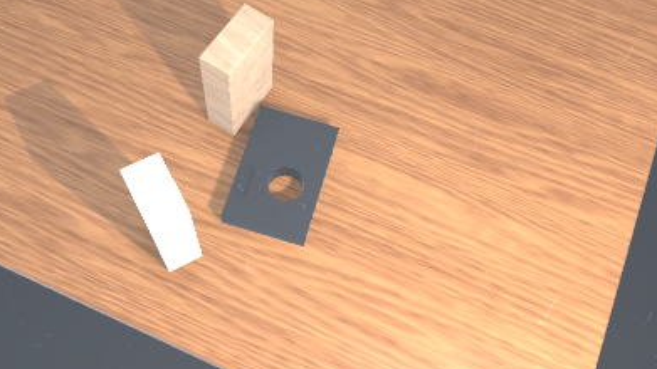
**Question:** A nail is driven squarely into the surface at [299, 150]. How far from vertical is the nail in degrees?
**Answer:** 0°.

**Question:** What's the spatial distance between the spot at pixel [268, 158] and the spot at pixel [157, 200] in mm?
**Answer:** 168 millimeters.

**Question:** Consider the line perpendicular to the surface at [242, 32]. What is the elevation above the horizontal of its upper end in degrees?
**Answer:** 90°.

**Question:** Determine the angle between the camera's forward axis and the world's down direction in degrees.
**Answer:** 23°.

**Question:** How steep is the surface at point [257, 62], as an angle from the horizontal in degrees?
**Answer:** 90°.

